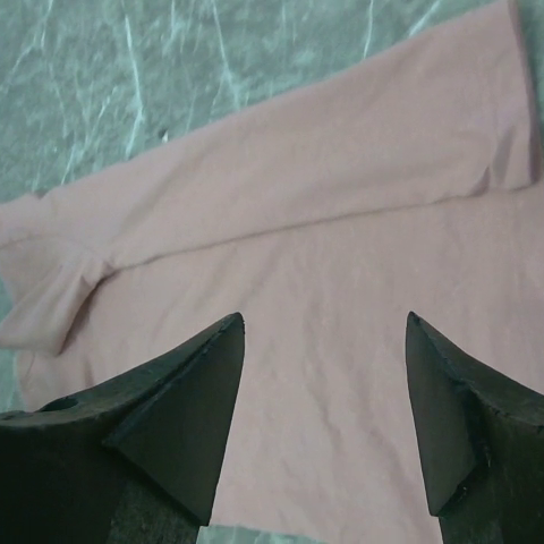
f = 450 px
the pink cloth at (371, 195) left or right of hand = Right
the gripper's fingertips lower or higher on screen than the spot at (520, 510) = Higher
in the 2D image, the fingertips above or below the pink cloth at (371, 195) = Below
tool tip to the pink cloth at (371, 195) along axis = 164 millimeters
